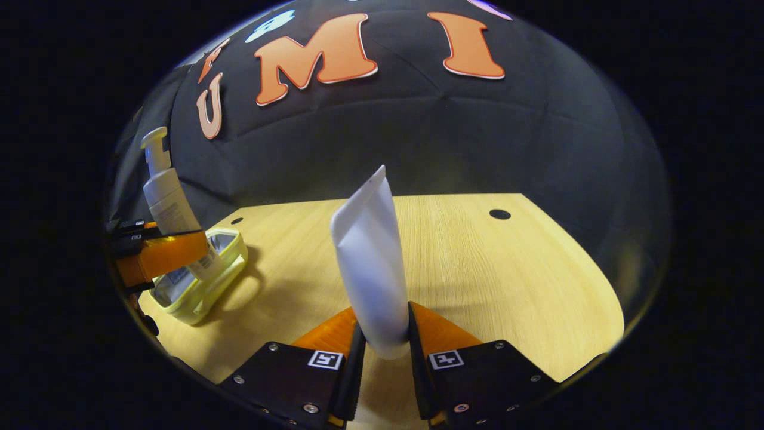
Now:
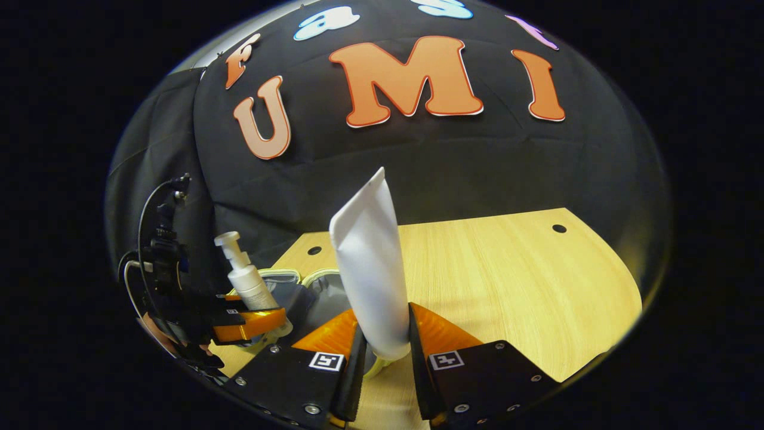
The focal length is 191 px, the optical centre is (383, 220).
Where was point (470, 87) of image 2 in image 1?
[363, 51]
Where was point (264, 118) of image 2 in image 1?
[210, 105]
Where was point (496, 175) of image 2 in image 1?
[402, 141]
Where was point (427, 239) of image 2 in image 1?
[319, 212]
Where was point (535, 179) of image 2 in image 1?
[464, 146]
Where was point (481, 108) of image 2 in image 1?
[375, 69]
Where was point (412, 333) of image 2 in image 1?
on the gripper
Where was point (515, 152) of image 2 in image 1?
[427, 112]
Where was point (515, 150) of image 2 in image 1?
[426, 109]
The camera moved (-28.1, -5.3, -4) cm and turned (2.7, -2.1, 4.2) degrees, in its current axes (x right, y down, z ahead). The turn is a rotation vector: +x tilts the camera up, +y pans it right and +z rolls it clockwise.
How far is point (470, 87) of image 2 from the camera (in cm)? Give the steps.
Same point in image 1: (363, 51)
Lens distortion: too large to triangulate
Depth by eye ≈ 32.6 cm
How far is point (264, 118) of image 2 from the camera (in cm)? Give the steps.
Same point in image 1: (210, 105)
Lens distortion: too large to triangulate
Depth by eye ≈ 42.0 cm
